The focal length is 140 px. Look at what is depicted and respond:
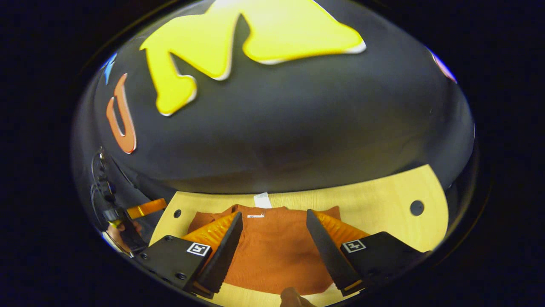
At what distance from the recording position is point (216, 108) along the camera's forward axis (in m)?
0.181

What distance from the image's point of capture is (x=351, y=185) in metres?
0.345

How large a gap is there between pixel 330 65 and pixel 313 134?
0.387ft

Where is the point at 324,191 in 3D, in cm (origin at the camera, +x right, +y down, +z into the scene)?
(14.8, 11.2, 36.5)

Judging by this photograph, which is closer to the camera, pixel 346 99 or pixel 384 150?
pixel 346 99

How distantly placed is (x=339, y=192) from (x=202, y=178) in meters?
0.385

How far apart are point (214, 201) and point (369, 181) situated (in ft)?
1.763

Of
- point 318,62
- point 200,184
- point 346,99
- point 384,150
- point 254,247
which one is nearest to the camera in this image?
point 318,62

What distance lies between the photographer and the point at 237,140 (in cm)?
22.1

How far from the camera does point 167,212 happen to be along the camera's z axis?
0.472m

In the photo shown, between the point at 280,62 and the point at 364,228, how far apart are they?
39.0 cm

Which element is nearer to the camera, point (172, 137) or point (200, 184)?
point (172, 137)

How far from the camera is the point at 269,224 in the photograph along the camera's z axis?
0.317 m

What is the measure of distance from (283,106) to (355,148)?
0.514 feet

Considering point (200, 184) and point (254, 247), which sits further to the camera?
point (200, 184)

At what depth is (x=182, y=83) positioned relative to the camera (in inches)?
5.72

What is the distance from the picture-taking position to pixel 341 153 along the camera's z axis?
9.13 inches

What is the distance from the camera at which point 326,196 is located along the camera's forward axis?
1.140 feet

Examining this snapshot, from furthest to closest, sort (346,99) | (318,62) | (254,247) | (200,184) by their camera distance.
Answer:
(200,184) → (254,247) → (346,99) → (318,62)

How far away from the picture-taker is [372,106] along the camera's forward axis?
5.92 inches

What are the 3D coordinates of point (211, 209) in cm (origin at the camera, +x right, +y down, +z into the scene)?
(-22.5, 21.6, 43.0)

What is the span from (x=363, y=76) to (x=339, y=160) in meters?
0.184

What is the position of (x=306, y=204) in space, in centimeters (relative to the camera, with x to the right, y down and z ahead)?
(9.1, 14.8, 34.9)
